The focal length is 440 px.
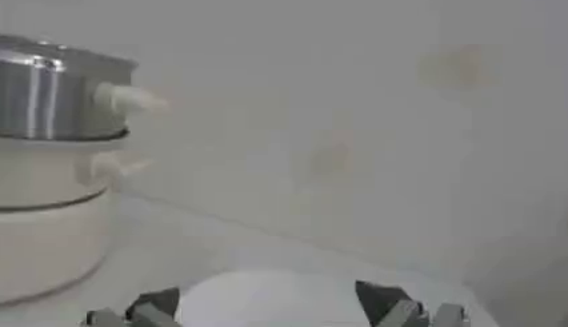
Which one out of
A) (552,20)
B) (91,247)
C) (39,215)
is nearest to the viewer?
(39,215)

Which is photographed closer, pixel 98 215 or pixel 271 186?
pixel 98 215

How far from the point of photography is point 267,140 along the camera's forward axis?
0.698 meters

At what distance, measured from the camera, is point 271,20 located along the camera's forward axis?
26.42 inches

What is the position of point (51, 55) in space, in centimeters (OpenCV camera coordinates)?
(-18.0, -8.4, 32.6)

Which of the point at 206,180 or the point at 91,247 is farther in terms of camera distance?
the point at 206,180

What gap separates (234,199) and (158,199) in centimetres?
13.5

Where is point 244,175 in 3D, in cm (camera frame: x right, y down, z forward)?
(-6.6, 2.0, 71.2)

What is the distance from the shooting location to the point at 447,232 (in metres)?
0.689

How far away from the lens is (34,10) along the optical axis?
2.323ft

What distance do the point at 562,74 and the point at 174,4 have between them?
57.3 centimetres

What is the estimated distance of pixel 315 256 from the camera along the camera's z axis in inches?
25.98

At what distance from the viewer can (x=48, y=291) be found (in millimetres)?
389

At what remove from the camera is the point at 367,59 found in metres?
0.663

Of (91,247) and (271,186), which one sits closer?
(91,247)

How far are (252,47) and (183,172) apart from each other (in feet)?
0.761

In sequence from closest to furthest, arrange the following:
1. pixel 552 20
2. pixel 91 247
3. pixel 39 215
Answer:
pixel 39 215
pixel 91 247
pixel 552 20

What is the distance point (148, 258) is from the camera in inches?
20.29

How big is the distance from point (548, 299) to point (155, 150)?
2.193ft

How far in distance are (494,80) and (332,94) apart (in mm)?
227

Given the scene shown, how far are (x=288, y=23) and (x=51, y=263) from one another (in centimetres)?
47.3

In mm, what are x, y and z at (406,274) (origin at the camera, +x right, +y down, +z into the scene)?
(189, 173, 686)

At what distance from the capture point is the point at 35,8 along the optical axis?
2.321ft
